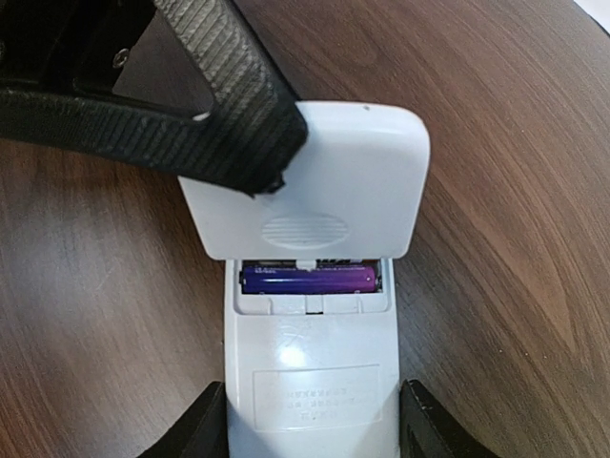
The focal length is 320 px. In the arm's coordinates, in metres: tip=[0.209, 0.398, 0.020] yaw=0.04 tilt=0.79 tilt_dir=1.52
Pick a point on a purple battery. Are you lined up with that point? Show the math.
Purple battery: pixel (329, 279)
Going straight down, the gripper lands at: (315, 400)
Offset right in the picture ~ 0.005 m
Offset up in the picture ~ 0.039 m
Picture right, in the arm's axes = (cos(yaw), sin(yaw)) = (cos(0.04), sin(0.04)) = (0.999, 0.040)
Picture up, in the arm's axes = (-sin(yaw), cos(yaw)) = (-0.040, 0.999)
Move = offset right * picture right + offset up * picture up = 0.005 * (0.999, 0.040) + 0.039 * (-0.040, 0.999) = (0.003, 0.039) m
Goal = tip + move = (0.209, 0.398) + (0.003, 0.039) = (0.212, 0.437) m
Distance to move = sqrt(0.003**2 + 0.039**2) = 0.039 m
Lined up (within 0.02 m)? 0.039 >= 0.02, so no
